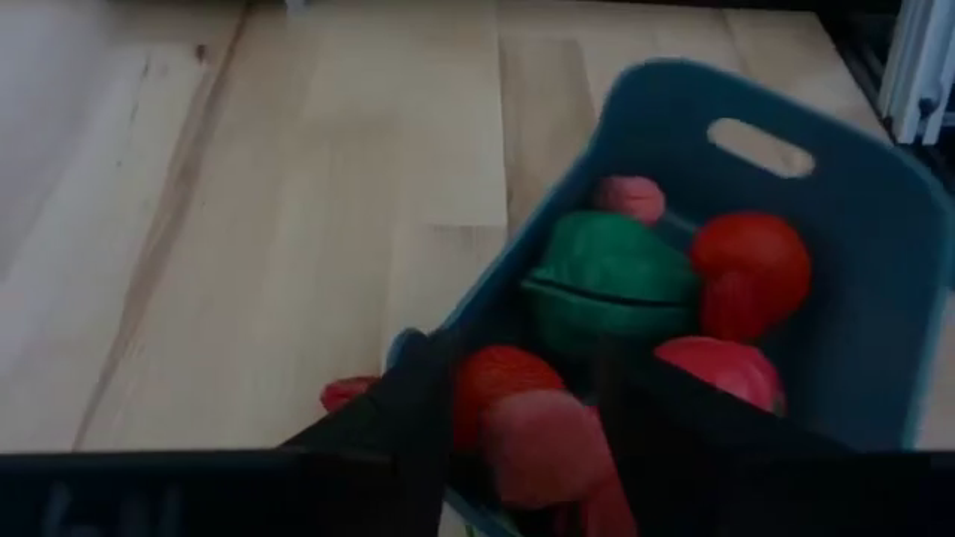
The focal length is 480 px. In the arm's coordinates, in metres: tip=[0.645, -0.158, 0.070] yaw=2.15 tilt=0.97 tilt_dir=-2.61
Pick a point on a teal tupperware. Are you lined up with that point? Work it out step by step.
Teal tupperware: pixel (881, 284)
Where the gripper would land if lowered straight down: (514, 390)
Offset right in the picture ≈ 0.109 m
Offset up in the picture ≈ 0.031 m
Picture right, in the arm's axes = (cos(yaw), sin(yaw)) = (cos(2.15), sin(2.15)) = (-0.547, 0.837)
Picture up, in the arm's axes = (-sin(yaw), cos(yaw)) = (-0.837, -0.547)
Move = offset right · picture right + offset up · picture up = 0.109 · (-0.547, 0.837) + 0.031 · (-0.837, -0.547) = (-0.086, 0.074) m
Target = tip + move = (0.645, -0.158) + (-0.086, 0.074) = (0.559, -0.084) m
Distance to move = √((-0.086)² + 0.074²) = 0.113 m
Lined up (within 0.02 m)? 0.113 ≥ 0.02, so no
